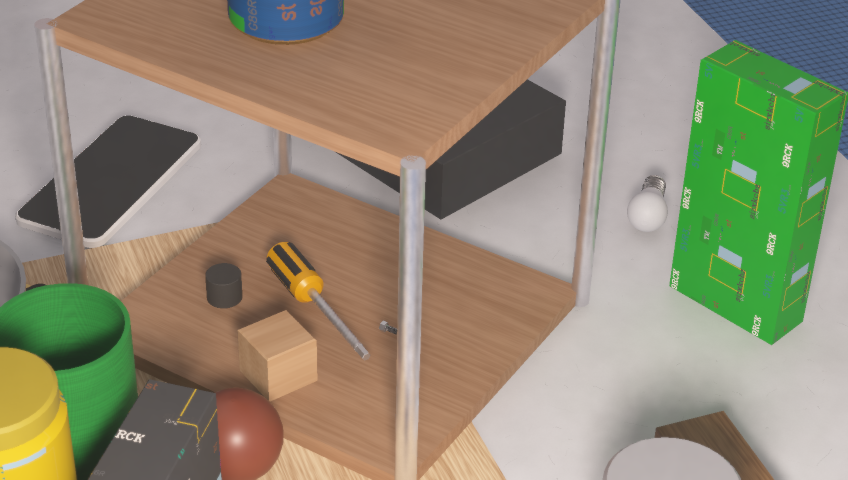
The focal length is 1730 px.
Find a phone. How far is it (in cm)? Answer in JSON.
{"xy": [114, 178], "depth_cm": 126.6}
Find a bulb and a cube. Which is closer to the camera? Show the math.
Bulb: at (649, 205), depth: about 122.4 cm
Cube: at (277, 355), depth: about 105.2 cm
Depths: 105.2 < 122.4
Answer: cube
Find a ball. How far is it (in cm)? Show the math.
Pixel: (247, 434)
Opposite edges: (219, 435), (282, 431)
Size in pixels = sqrt((282 - 219)^2 + (435 - 431)^2) = 63 px
Actual size: about 3.8 cm
Depth = focal length * actual size / size in pixels = 1730 * 3.8 / 63 = 104.3 cm
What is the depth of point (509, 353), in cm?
111.2
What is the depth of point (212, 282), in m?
1.130
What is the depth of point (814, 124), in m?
1.040
